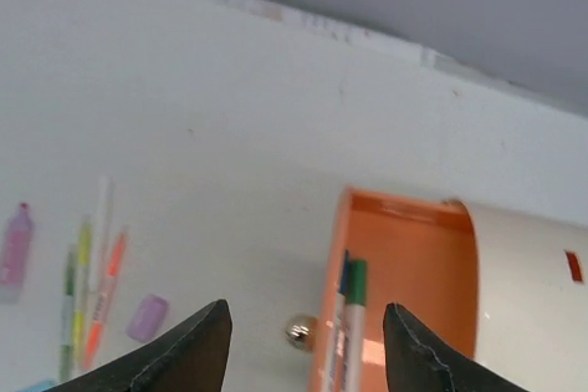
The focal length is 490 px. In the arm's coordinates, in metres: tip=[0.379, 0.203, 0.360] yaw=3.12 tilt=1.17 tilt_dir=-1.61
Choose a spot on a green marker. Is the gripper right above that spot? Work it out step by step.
Green marker: pixel (351, 351)
Spot straight below the gripper: (304, 373)
Gap right in the image ≈ 0.028 m
Gap up in the image ≈ 0.005 m
Image right, in the arm's axes = (cos(yaw), sin(yaw)) = (cos(3.12), sin(3.12)) = (-1.000, 0.022)
Image up, in the arm's axes = (-sin(yaw), cos(yaw)) = (-0.022, -1.000)
Move = gap right × image right + gap up × image up = 0.028 × (-1.000, 0.022) + 0.005 × (-0.022, -1.000) = (-0.028, -0.004) m
Target = tip + move = (0.379, 0.203) + (-0.028, -0.004) = (0.351, 0.199) m
Distance to move = √((-0.028)² + (-0.004)²) = 0.028 m
Lined up (within 0.02 m)? 0.028 ≥ 0.02, so no
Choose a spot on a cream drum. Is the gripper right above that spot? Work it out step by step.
Cream drum: pixel (576, 314)
Spot straight below the gripper: (304, 373)
Gap right in the image ≈ 0.140 m
Gap up in the image ≈ 0.019 m
Image right, in the arm's axes = (cos(yaw), sin(yaw)) = (cos(3.12), sin(3.12)) = (-1.000, 0.022)
Image up, in the arm's axes = (-sin(yaw), cos(yaw)) = (-0.022, -1.000)
Move = gap right × image right + gap up × image up = 0.140 × (-1.000, 0.022) + 0.019 × (-0.022, -1.000) = (-0.140, -0.016) m
Target = tip + move = (0.379, 0.203) + (-0.140, -0.016) = (0.239, 0.187) m
Distance to move = √((-0.140)² + (-0.016)²) = 0.141 m
Lined up (within 0.02 m)? 0.141 ≥ 0.02, so no
